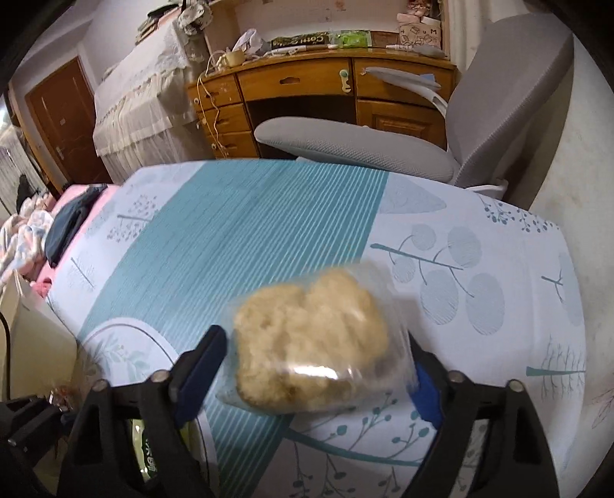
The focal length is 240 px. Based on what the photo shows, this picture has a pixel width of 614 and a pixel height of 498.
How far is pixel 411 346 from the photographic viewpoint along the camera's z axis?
0.09 metres

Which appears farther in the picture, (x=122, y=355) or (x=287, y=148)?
(x=287, y=148)

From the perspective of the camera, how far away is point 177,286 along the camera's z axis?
0.532ft

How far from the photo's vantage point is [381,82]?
1.870 ft

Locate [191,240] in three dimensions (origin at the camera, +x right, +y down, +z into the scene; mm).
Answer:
(-102, -20, 188)

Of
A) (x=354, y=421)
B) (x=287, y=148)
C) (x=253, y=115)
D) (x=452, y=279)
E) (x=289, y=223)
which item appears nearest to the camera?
(x=354, y=421)

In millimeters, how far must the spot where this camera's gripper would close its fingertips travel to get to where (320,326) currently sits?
35

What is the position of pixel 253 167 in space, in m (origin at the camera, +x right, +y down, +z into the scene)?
(-0.059, -0.106, 0.237)

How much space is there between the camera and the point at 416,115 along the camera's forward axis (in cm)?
62.3

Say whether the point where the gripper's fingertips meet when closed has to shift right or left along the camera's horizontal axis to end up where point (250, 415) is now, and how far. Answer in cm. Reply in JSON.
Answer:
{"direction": "left", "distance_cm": 3.2}

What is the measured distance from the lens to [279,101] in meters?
0.96

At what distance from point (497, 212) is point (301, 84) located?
2.757 ft

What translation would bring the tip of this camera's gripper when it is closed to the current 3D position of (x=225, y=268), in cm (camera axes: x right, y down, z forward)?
(-6.1, -3.3, 3.5)

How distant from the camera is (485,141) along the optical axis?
0.20m

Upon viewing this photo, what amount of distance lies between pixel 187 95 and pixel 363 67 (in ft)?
3.19

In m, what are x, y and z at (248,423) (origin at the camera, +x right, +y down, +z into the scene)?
(-0.032, 0.086, 0.103)

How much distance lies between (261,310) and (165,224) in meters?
0.17

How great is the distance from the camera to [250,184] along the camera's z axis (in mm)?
219

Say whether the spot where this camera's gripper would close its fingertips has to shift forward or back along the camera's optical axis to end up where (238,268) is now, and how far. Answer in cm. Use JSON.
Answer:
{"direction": "forward", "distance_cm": 3.3}

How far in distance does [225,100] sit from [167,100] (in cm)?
37.9

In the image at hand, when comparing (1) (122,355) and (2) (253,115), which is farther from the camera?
(2) (253,115)

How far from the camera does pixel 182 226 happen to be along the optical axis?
0.20 m

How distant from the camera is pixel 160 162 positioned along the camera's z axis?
1.20 m

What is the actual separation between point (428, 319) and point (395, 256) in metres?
0.05

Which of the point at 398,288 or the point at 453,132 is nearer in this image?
the point at 398,288

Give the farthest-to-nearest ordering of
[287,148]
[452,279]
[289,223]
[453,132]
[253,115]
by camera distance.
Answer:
[253,115] → [453,132] → [287,148] → [289,223] → [452,279]

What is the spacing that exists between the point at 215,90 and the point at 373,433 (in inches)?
47.68
